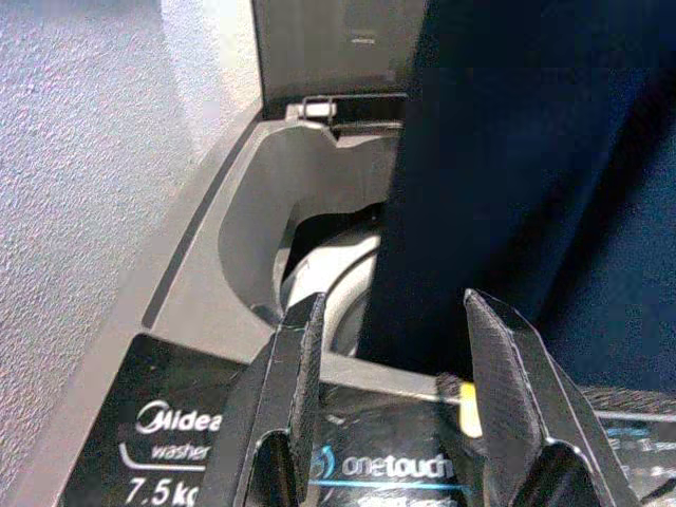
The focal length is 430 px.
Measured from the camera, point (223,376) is 15.8 centimetres away.
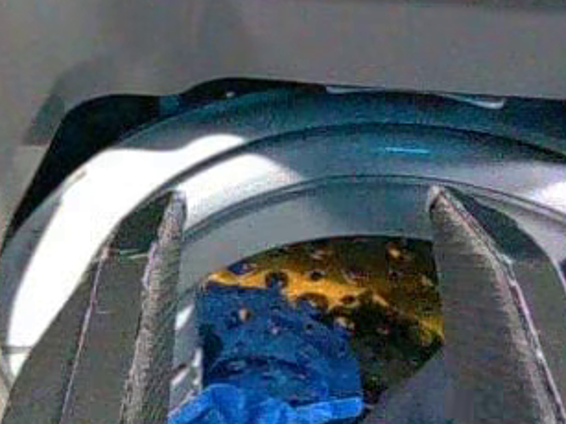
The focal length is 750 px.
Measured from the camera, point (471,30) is 38.3 centimetres away.
